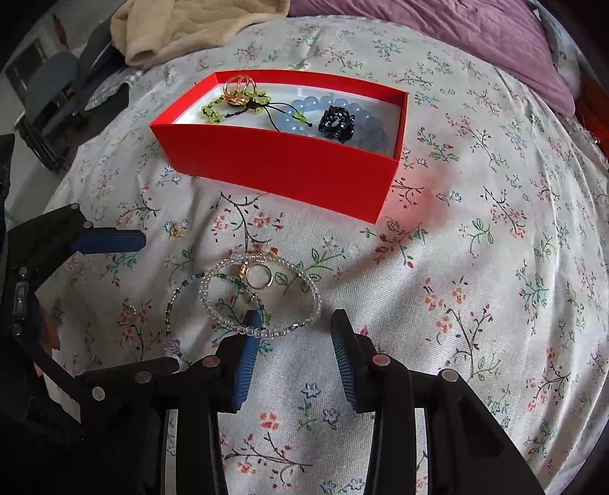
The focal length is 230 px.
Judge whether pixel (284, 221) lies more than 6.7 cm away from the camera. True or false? true
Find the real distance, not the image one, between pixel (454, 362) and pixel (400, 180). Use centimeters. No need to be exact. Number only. 13
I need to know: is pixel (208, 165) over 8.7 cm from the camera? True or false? true
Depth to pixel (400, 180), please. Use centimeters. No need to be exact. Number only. 16
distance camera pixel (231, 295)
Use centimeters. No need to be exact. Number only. 14
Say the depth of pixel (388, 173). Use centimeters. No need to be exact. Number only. 11
